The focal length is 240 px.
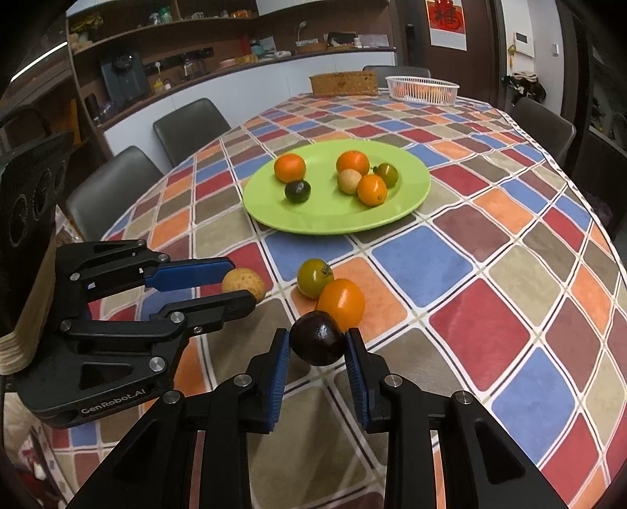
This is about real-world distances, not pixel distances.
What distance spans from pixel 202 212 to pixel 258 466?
302 millimetres

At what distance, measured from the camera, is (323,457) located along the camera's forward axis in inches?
4.22

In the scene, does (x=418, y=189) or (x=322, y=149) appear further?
(x=322, y=149)

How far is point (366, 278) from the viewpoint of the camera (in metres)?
0.185

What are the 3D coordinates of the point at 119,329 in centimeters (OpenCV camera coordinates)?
(-8.4, 2.5, 7.5)

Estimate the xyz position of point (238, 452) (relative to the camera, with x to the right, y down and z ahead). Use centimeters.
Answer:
(-2.0, 4.7, 4.7)

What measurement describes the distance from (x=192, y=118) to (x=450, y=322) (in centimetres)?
123.3

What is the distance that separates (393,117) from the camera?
0.468 m

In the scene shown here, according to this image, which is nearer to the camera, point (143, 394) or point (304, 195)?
point (143, 394)

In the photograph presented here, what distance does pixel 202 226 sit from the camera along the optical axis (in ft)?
0.905

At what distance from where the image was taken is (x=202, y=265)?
13.8cm

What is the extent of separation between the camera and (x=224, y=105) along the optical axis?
1.075 metres

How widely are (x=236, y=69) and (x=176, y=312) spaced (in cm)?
165.0

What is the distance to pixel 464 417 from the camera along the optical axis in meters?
0.053

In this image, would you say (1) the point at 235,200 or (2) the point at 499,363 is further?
(1) the point at 235,200

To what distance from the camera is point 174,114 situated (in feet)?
2.592

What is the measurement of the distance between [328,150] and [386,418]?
0.345 m

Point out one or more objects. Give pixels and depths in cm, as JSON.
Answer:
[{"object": "green plate", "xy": [411, 195], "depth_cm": 21.9}, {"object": "woven box", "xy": [343, 83], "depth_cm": 70.3}, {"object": "dark purple fruit", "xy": [318, 338], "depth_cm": 10.9}, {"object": "white slotted basket", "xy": [421, 89], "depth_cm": 55.6}, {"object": "tan round fruit", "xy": [243, 282], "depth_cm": 13.8}, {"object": "green fruit", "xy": [314, 277], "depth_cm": 16.7}]
